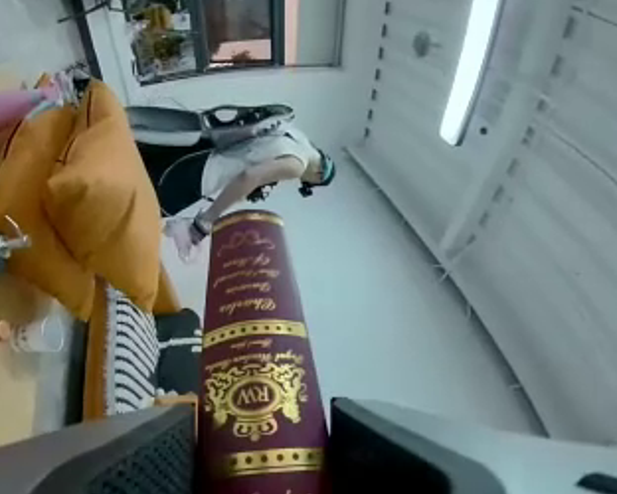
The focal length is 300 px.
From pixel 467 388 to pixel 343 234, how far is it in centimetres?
167.5

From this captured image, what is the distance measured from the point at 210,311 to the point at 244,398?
1.32 inches

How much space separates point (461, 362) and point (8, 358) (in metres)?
2.454

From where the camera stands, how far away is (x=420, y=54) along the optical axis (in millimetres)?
1984

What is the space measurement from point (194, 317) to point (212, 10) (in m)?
2.922

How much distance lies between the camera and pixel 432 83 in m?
2.473

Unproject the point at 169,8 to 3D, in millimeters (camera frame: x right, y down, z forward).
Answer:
(-1248, -2333, 2253)

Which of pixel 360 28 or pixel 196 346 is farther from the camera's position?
pixel 360 28

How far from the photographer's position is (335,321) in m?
2.192

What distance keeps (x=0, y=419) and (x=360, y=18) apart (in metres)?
3.794

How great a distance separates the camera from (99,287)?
1.370 meters

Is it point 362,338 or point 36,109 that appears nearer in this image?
point 36,109

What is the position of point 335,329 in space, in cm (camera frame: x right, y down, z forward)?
(20.3, 59.9, 214.8)

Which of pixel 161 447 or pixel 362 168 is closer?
pixel 161 447

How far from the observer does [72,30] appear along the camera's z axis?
5.526 ft

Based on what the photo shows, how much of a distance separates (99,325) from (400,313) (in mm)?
2046

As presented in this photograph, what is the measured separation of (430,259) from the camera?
271.8cm

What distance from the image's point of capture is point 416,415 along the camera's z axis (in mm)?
75

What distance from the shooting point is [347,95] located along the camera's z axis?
3.345 metres

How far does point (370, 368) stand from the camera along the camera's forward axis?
6.422ft

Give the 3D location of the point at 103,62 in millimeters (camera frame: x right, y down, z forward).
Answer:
(-1757, -1701, 2056)

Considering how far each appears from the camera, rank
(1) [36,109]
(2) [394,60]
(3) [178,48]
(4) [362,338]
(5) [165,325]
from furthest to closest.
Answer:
1. (2) [394,60]
2. (3) [178,48]
3. (4) [362,338]
4. (5) [165,325]
5. (1) [36,109]

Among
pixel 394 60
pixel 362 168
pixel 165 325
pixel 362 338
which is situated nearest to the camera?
pixel 165 325
